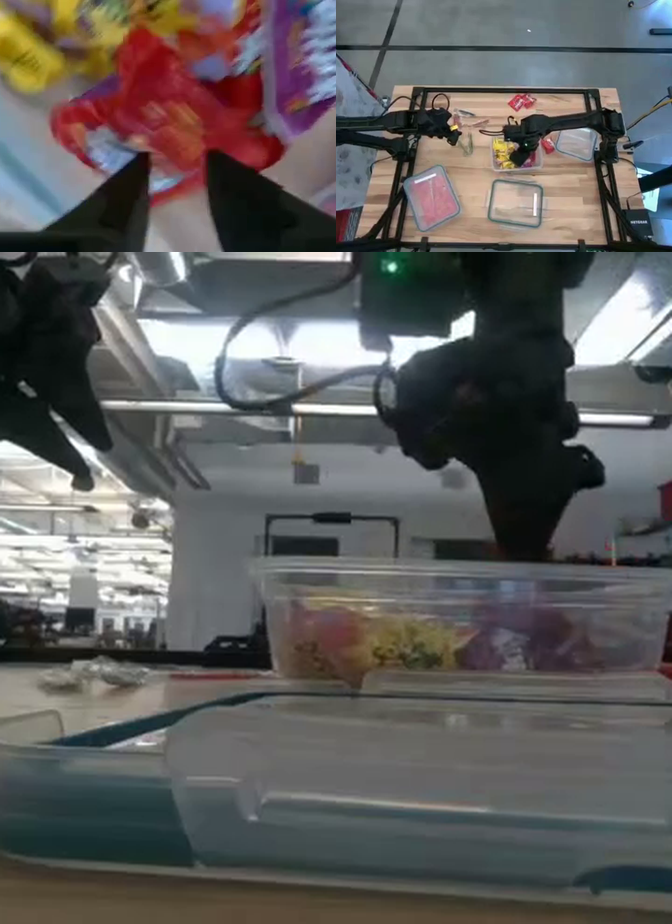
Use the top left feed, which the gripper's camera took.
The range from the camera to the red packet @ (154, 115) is 0.13 m.
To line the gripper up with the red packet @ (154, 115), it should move 0.01 m left and 0.01 m up.
